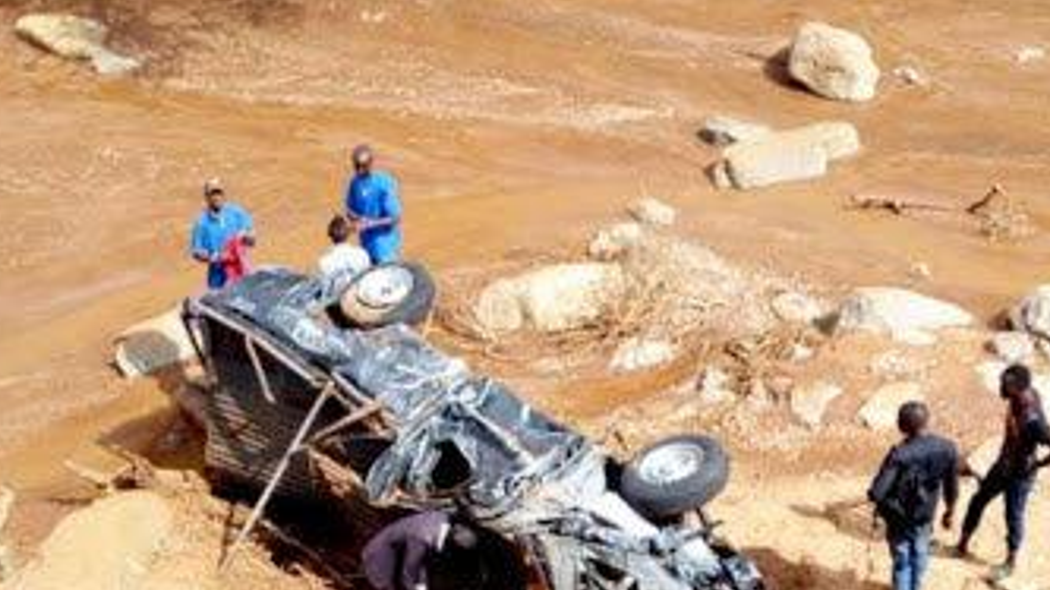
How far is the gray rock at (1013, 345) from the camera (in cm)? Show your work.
Opposite edges: (985, 347), (1035, 346)
Actual span: about 38.0 cm
Span in pixels = sqrt((1035 - 985)^2 + (347 - 346)^2) = 50 px
Focal length: about 1530 px
Depth = focal length * actual span / span in pixels = 1530 * 38.0 / 50 = 1162.8 cm
